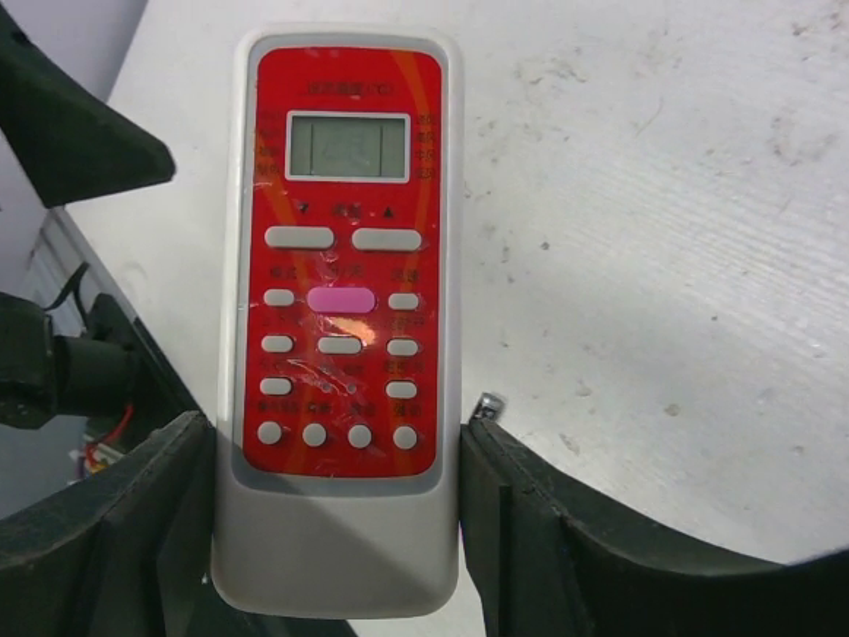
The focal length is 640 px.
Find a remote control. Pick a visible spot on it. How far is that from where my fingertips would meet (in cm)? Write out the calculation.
Where the fingertips would meet: pixel (337, 427), depth ≈ 14.9 cm
Remote control: pixel (335, 526), depth ≈ 13.4 cm
Ahead = object depth - fingertip depth = 13.4 - 14.9 = -1.5 cm
Right of the fingertips ≈ 0.0 cm
Down from the fingertips ≈ 1.9 cm
Straight-line distance = sqrt(ahead^2 + right^2 + down^2) = sqrt((-1.5)^2 + 0.0^2 + 1.9^2) = 2.4 cm
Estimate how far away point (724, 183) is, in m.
0.250
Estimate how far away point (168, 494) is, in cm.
10.3
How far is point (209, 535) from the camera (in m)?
0.132
